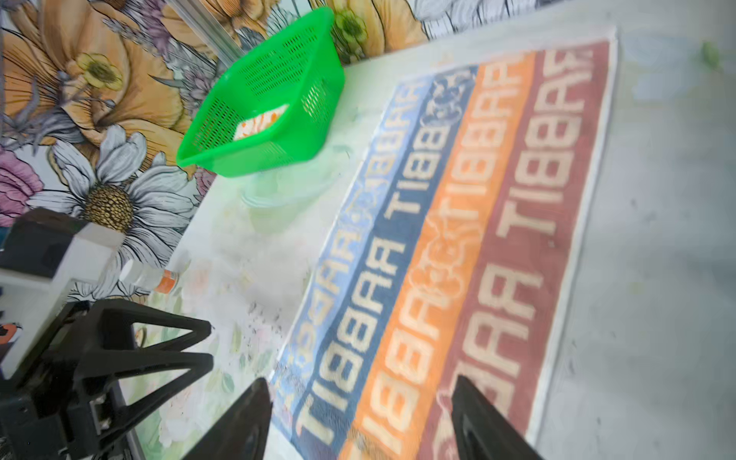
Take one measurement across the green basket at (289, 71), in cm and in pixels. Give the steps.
Actual span ≈ 31.2 cm
Edge pixels: (196, 163), (340, 63)
Span in the image = √((340 - 196)² + (163 - 63)²) = 175 px
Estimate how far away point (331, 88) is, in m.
0.447
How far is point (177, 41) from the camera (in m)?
0.582
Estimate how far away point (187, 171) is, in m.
0.642
